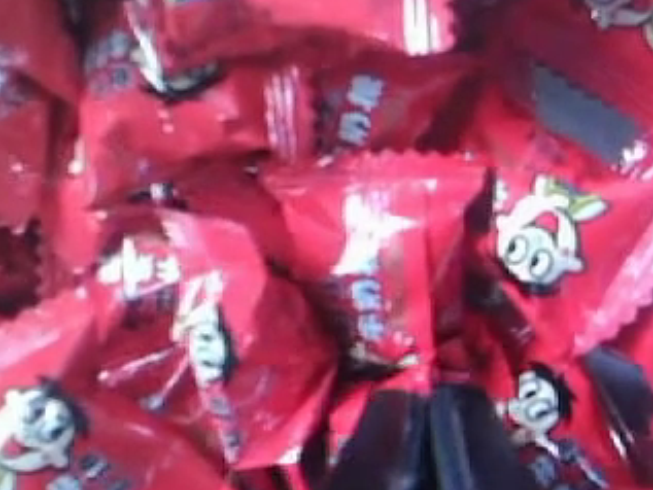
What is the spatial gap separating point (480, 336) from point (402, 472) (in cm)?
4.6

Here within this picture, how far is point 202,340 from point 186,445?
0.070 ft

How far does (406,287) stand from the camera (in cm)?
12.9

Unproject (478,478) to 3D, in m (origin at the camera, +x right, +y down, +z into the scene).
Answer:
(0.014, 0.021, 0.093)

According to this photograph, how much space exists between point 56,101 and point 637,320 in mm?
86

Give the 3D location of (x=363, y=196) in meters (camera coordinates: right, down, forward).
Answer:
(0.005, -0.006, 0.130)

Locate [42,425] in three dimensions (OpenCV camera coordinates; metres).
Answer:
(-0.036, 0.023, 0.138)

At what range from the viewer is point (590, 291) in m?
0.127

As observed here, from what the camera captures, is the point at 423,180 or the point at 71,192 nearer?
the point at 423,180

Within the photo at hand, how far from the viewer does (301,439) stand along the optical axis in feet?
0.454

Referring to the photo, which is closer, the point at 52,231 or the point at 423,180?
the point at 423,180

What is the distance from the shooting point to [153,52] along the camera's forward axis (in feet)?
0.432

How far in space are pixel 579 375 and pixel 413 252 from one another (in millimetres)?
29

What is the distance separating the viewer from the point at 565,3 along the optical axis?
13.4 cm

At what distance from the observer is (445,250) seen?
0.129m

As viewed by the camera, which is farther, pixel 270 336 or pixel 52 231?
pixel 52 231

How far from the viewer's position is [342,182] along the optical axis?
0.131 metres

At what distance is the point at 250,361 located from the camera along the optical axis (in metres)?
0.134

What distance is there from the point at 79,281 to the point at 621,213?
80 millimetres

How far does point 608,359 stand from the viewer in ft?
0.443
